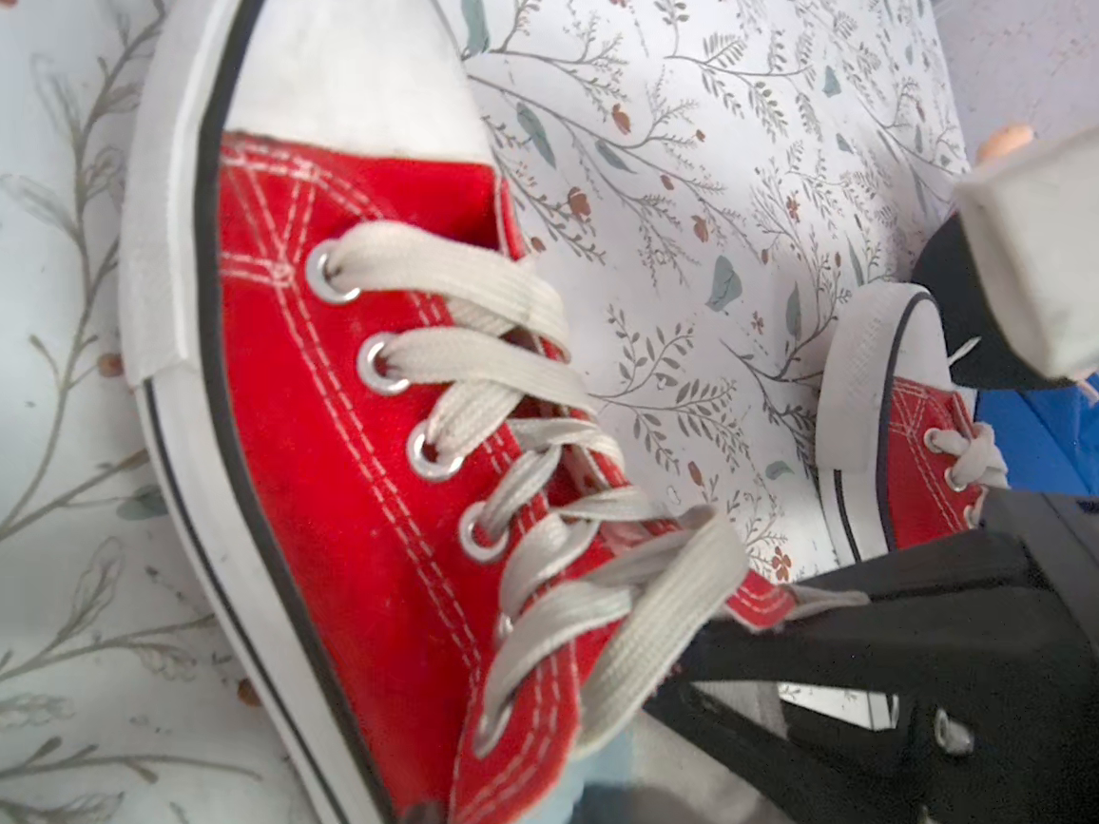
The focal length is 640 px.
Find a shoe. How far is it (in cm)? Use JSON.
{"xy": [464, 598], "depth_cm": 12.1}
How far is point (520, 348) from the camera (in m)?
0.14
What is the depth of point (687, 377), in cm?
23.2
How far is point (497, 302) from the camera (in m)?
0.13
